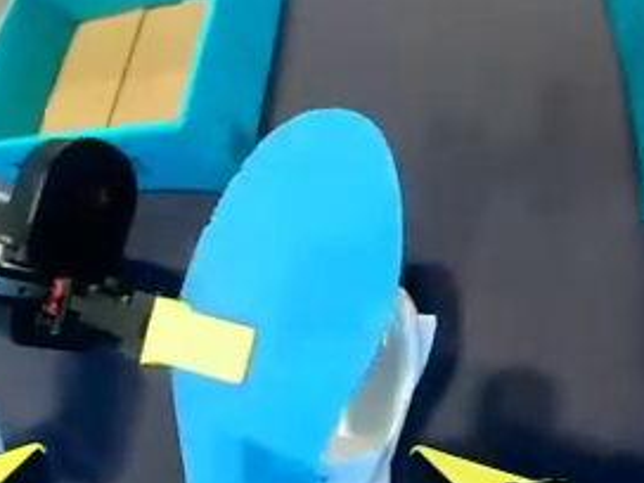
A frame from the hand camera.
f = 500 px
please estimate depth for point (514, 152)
0.460 m.
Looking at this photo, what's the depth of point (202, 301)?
0.200 m.
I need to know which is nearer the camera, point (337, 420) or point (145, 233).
Point (337, 420).
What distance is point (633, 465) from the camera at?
0.349 m.
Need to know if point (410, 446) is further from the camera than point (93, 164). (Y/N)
Y.
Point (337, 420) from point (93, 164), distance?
0.171 m.
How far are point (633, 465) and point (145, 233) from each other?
0.560 m.
